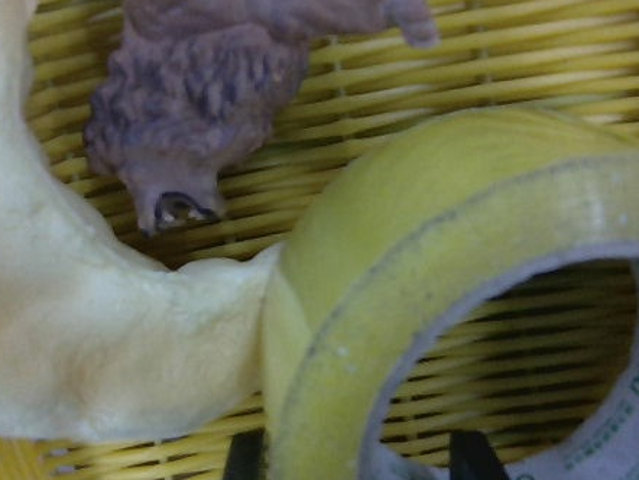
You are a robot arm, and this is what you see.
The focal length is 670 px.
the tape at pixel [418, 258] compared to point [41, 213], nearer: the tape at pixel [418, 258]
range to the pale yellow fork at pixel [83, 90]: not found
